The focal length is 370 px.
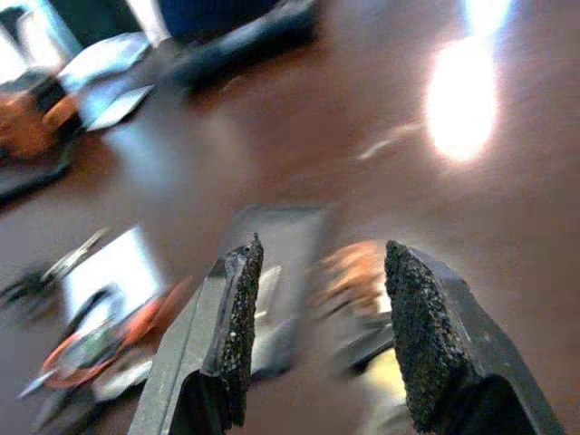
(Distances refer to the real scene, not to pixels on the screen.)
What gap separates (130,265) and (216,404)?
0.194 m

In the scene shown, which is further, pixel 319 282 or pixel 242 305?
pixel 319 282

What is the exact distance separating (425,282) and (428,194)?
4.51 inches

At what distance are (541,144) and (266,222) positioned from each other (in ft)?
0.507

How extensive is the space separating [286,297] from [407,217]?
0.073 m

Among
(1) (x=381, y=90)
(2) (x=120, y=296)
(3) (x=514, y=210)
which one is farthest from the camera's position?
(1) (x=381, y=90)

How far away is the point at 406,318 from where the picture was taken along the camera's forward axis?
0.095m

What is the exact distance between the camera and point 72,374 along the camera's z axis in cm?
18.1

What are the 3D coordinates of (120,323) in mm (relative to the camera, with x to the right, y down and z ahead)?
(-91, 59, 197)

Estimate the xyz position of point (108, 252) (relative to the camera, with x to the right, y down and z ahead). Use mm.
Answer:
(-134, 29, 270)

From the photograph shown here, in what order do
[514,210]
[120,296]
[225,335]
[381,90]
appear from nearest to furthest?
[225,335] → [514,210] → [120,296] → [381,90]

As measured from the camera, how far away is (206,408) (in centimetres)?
7.2

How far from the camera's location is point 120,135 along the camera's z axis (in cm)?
46.7

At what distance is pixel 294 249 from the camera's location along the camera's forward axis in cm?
19.8

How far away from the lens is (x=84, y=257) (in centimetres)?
27.5

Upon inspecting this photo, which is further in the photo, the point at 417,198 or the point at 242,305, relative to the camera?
the point at 417,198

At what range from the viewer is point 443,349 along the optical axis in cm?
7.2

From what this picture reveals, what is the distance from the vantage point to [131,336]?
0.184 metres

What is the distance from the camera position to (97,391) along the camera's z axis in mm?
168

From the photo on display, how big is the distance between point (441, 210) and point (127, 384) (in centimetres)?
16.8

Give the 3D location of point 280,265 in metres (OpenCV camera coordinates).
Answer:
(-0.005, 0.028, 0.193)

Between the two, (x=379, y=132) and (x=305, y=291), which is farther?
(x=379, y=132)
